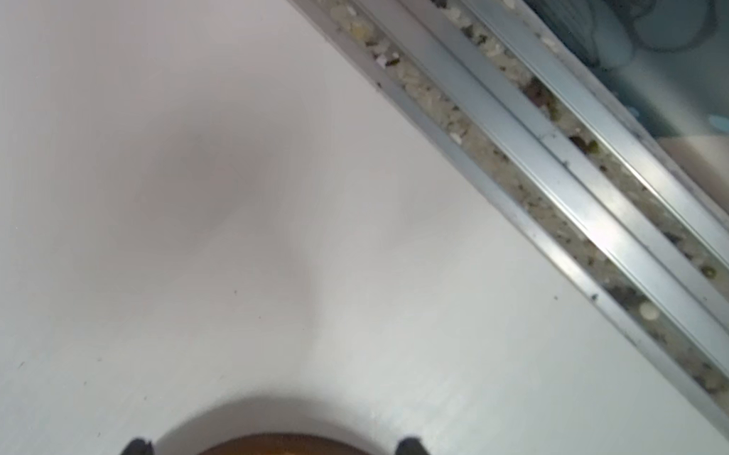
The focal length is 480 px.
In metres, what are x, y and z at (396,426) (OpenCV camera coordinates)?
(0.007, 0.052, 0.144)

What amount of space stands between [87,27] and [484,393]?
14.8cm

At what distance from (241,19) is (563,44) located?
4.83 inches

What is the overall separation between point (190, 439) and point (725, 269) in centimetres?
20.1

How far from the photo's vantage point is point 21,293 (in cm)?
12.0

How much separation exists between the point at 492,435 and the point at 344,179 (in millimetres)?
80

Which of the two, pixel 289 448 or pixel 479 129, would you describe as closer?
pixel 289 448

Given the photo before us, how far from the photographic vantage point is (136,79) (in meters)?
0.12

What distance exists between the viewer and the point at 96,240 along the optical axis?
123mm

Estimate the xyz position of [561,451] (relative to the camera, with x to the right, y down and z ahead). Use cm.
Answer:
(5.4, 5.9, 15.4)

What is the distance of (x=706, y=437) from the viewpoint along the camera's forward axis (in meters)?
0.16

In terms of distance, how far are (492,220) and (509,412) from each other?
52mm

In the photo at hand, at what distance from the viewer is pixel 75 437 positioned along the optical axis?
127mm

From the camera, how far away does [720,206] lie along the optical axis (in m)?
0.21

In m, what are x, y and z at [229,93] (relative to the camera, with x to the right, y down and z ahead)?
(-0.038, -0.035, 0.128)

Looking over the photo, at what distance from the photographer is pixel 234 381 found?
0.440 feet

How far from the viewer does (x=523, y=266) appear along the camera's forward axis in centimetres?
14.8

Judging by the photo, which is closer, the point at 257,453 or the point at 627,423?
the point at 257,453

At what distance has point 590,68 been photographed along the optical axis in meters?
0.19

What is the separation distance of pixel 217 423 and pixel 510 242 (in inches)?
3.77

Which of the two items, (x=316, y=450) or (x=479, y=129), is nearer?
(x=316, y=450)
